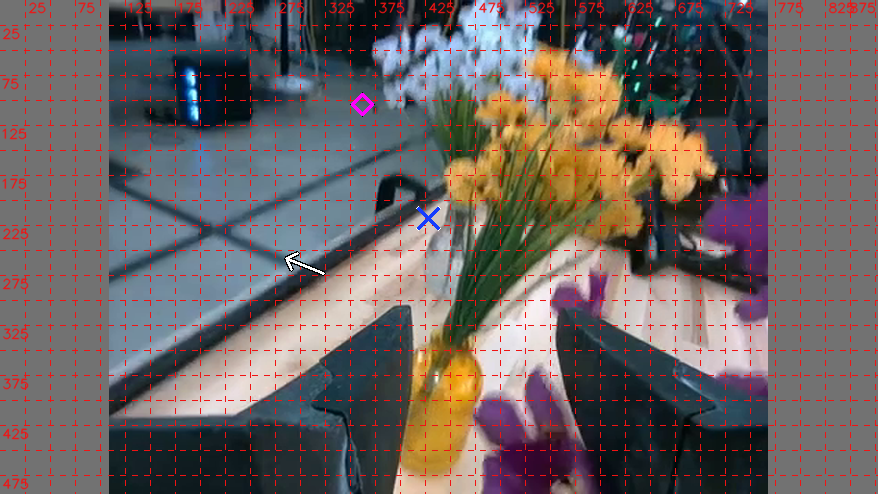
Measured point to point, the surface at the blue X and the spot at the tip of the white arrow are 56.4 inches apart.
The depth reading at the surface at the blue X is 30.4 inches.
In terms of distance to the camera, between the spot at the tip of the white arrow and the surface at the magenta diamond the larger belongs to the surface at the magenta diamond.
